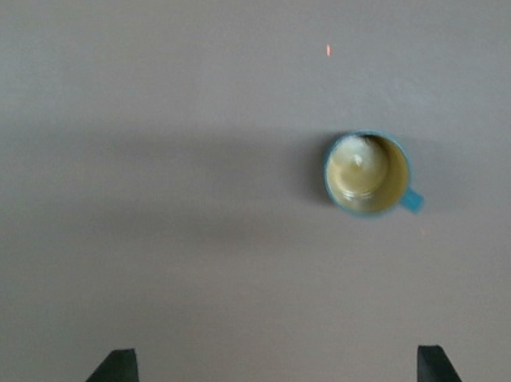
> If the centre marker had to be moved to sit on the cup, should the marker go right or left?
Right.
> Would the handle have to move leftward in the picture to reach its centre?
Yes.
